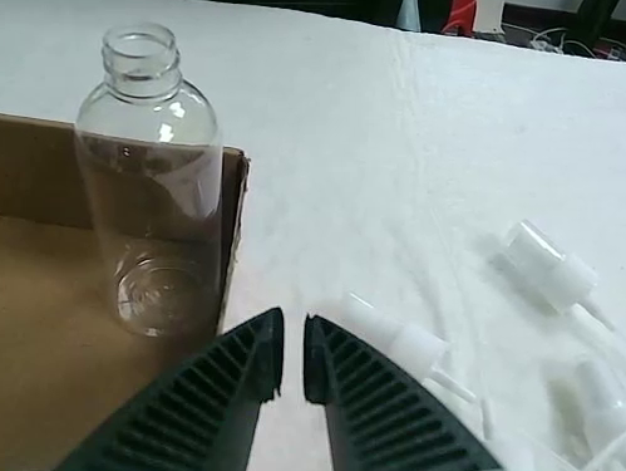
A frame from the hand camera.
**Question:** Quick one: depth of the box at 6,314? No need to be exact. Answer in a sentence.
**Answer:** Looking through the camera, the box at 6,314 is about 0.21 m away.

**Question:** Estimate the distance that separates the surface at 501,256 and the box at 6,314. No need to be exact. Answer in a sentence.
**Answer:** The surface at 501,256 and the box at 6,314 sit about 0.21 m from each other.

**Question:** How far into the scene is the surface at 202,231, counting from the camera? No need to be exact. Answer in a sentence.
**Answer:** Seen from the camera, the surface at 202,231 lies at a depth of 0.18 m.

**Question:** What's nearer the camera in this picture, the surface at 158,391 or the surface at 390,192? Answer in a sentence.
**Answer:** The nearer to the camera, of the surface at 158,391 and the surface at 390,192, is the surface at 158,391.

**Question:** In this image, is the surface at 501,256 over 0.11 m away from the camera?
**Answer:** yes

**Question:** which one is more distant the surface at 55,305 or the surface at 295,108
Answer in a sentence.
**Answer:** Ranking the surface at 55,305 and the surface at 295,108 by depth, the farther comes out as the surface at 295,108.

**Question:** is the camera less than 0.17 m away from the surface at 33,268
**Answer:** no

